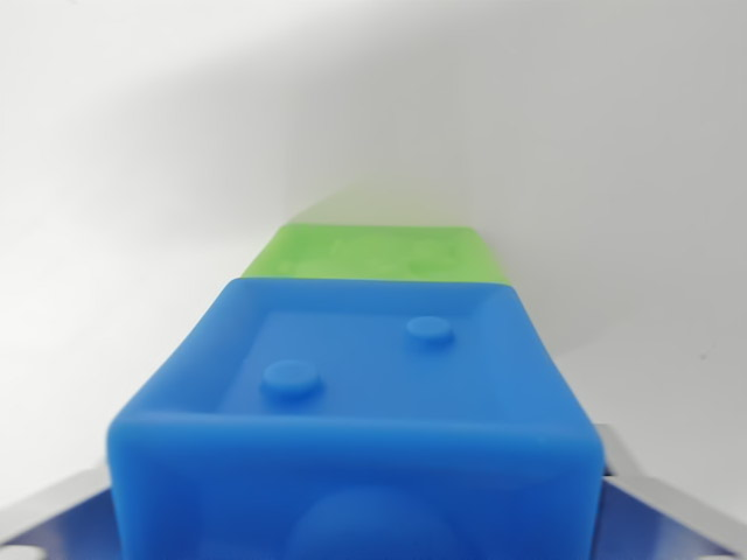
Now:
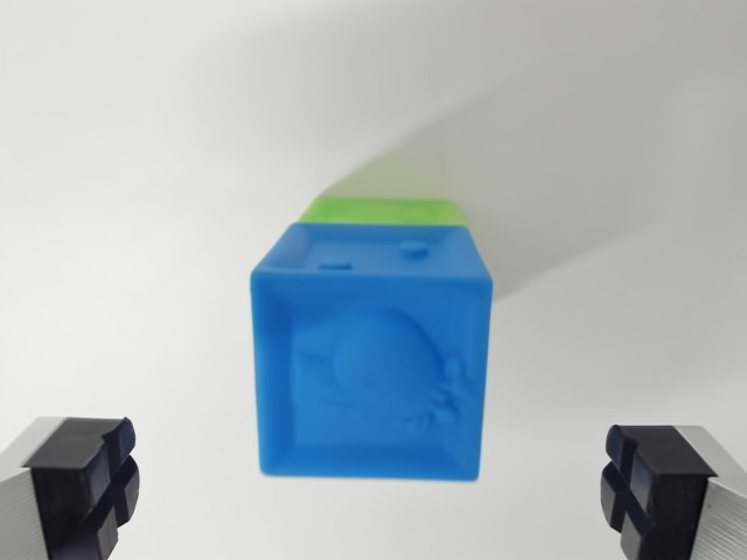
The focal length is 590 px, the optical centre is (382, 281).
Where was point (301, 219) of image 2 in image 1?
[251, 270]
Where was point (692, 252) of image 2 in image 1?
out of view
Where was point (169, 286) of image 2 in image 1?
[82, 346]
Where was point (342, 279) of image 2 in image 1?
[299, 429]
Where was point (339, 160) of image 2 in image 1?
[314, 174]
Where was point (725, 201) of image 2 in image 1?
out of view
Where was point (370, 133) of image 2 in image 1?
[358, 136]
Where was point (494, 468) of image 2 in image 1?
out of view
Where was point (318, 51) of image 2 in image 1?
[281, 19]
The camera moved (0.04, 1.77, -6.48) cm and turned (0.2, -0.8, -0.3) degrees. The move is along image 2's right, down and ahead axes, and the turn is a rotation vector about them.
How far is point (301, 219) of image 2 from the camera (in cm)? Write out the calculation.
Same point in image 1: (251, 270)
Lens distortion: small
Without the rotation = (251, 270) rotated by (-0.2, 0.8, 0.3) degrees = (260, 271)
Parallax in y = 271 − 219 = 52 px
Pixels from centre = 271 − 281 = -10 px
Depth = (focal length × move down − pixels from centre × move ahead) / parallax = (590 × 1.77 − (-10) × (-6.48)) / 52 = (1044.3 − 64.8) / 52 = 979.5 / 52 = 18.8 cm
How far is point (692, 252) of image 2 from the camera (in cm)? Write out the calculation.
Same point in image 1: out of view, so can't triangulate
Depth by eye ≈ 23.5 cm
